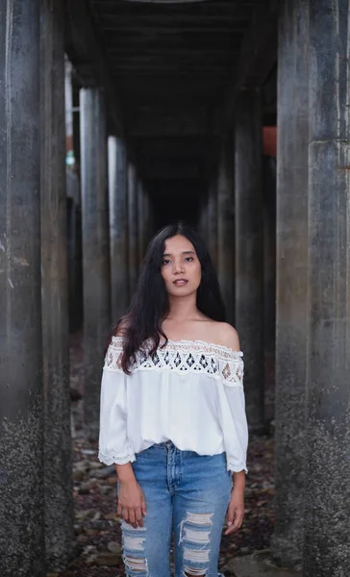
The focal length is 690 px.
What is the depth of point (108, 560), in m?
5.299
